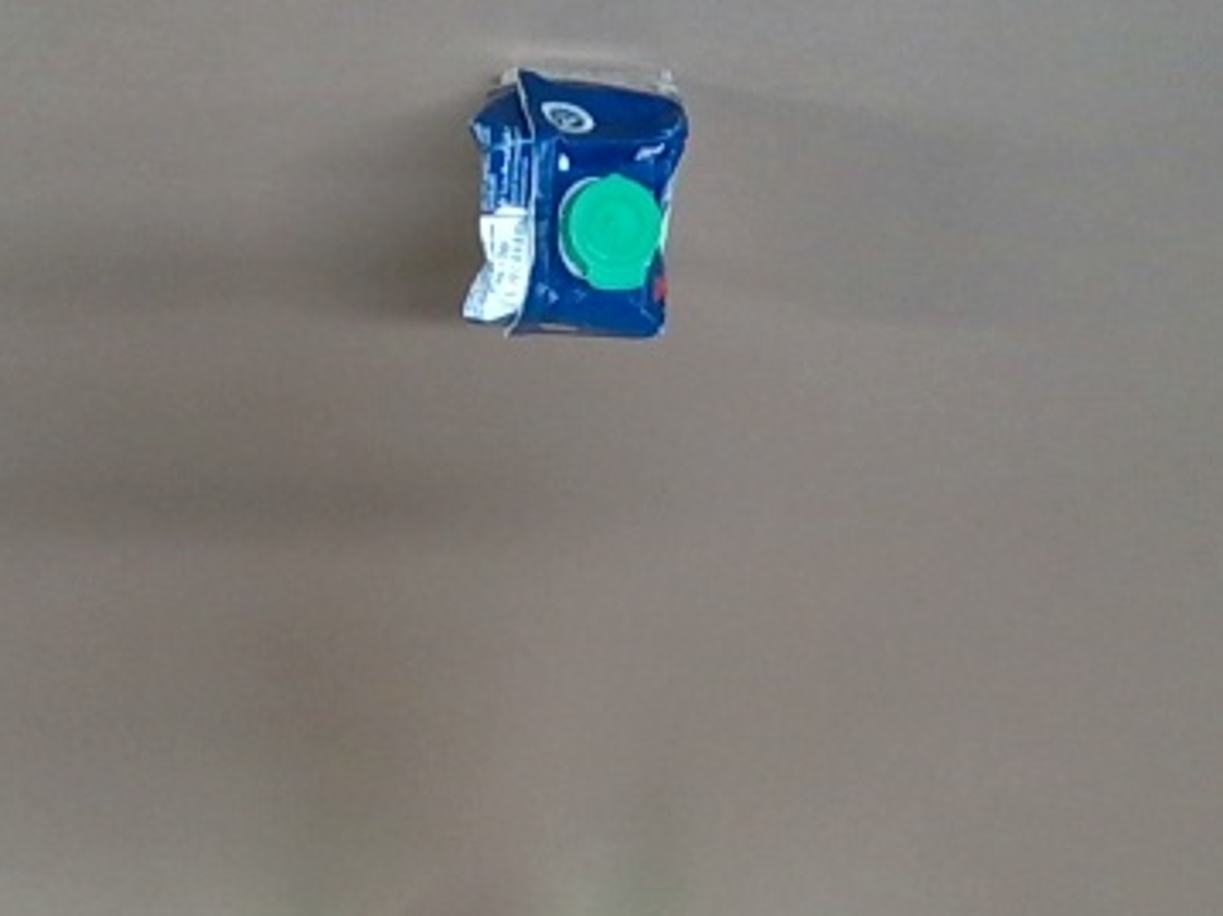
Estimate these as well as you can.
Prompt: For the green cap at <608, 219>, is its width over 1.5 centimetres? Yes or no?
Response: yes

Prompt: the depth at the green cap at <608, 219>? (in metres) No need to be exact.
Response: about 0.41 metres

